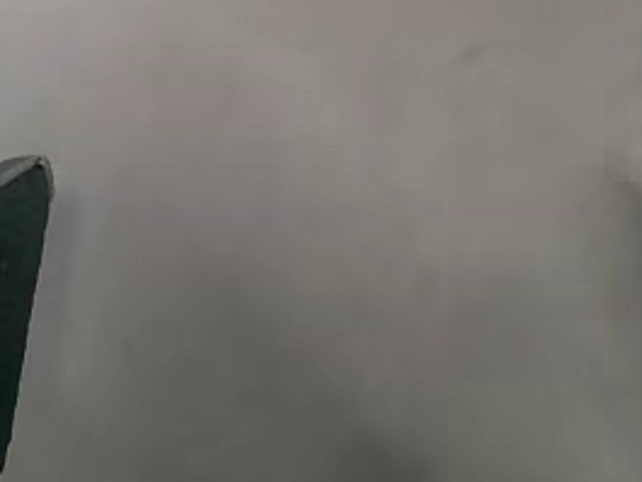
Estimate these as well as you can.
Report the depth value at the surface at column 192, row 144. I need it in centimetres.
About 12.2 cm
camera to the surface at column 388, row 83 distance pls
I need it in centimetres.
About 12.8 cm
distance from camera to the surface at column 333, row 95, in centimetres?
About 12.7 cm
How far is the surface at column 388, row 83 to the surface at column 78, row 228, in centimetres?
About 4.5 cm
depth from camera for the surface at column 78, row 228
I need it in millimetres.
About 115 mm
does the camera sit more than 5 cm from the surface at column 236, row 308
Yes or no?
Yes
